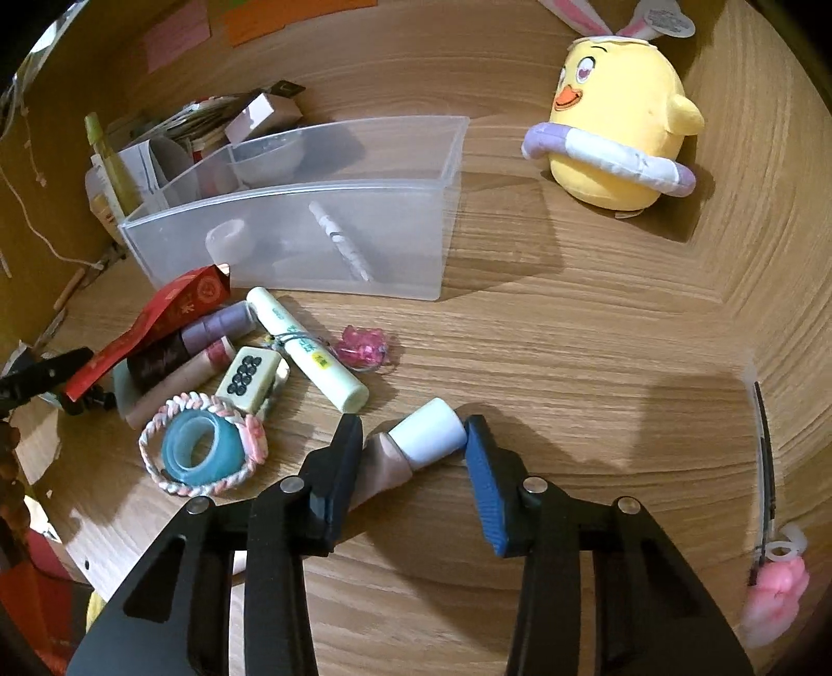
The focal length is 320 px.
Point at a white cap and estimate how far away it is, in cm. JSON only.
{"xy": [431, 432], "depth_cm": 11.0}
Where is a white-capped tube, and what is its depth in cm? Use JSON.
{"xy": [330, 376], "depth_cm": 13.6}
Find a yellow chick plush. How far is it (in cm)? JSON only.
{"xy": [596, 104], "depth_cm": 15.9}
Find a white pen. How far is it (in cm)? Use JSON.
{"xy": [342, 243], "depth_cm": 15.9}
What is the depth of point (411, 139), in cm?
23.9
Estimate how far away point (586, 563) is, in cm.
8.4
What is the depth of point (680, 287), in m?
0.175
